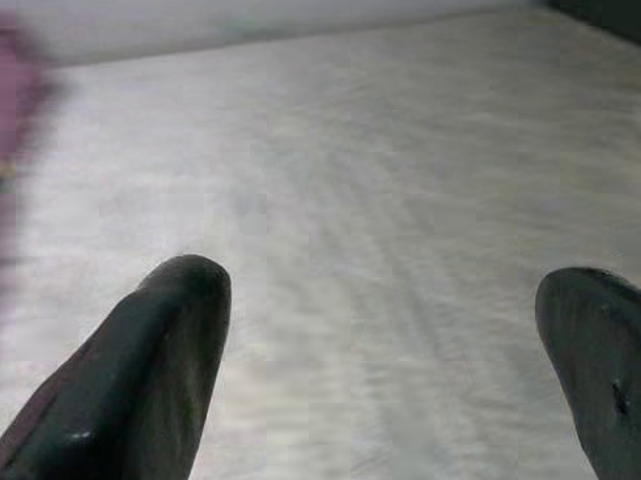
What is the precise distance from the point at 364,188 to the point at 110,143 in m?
0.45

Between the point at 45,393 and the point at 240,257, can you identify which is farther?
the point at 240,257

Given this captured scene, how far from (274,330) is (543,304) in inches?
18.62

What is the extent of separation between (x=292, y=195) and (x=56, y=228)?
31.8cm

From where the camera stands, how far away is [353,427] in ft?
1.51

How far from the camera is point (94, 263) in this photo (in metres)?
0.66

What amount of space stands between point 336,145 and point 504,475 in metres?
0.59

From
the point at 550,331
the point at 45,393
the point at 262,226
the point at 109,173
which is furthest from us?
the point at 109,173

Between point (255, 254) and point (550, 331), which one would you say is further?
point (255, 254)

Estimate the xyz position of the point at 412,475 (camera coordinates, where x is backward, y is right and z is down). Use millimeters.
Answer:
(-422, 75, 193)

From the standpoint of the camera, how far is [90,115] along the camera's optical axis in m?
1.00

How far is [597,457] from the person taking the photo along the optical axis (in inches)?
3.15

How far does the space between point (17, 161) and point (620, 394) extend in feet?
3.09

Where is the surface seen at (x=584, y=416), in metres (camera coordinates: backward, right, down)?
(-0.084, 0.044, 0.029)

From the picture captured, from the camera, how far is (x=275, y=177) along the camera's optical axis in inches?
31.61

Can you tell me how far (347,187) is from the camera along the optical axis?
0.77 metres

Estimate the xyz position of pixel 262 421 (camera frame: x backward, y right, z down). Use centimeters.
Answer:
(-47.2, -5.2, 16.3)

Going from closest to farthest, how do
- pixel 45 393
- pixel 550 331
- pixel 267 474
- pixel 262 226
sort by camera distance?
pixel 45 393, pixel 550 331, pixel 267 474, pixel 262 226

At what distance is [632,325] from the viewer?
0.07 meters

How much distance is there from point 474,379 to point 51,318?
0.45 meters

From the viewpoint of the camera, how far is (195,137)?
3.009ft

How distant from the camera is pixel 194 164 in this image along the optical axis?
84.6 centimetres

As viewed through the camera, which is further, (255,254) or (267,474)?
(255,254)
